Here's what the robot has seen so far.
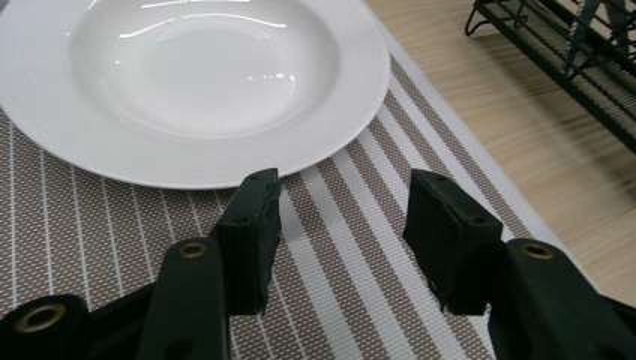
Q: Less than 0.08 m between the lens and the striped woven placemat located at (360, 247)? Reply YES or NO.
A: NO
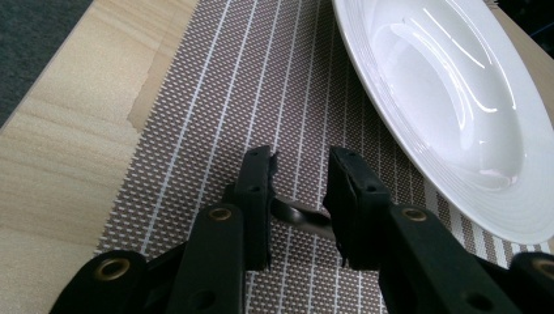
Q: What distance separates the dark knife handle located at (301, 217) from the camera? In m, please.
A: 0.090 m
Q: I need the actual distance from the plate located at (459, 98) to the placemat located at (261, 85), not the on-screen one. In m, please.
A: 0.171 m
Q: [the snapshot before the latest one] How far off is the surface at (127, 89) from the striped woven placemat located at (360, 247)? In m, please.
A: 0.162 m
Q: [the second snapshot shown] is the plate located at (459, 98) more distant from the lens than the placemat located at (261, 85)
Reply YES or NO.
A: YES
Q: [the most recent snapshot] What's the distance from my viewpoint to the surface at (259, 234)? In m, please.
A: 0.072 m
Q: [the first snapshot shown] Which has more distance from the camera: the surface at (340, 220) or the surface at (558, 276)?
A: the surface at (340, 220)
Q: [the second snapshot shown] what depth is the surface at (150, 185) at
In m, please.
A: 0.094 m
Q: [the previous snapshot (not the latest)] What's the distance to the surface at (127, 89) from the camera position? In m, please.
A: 0.190 m
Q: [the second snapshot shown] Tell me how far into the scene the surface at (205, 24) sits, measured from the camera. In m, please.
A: 0.128 m
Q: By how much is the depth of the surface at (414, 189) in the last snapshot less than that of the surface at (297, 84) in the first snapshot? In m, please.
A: 0.050 m
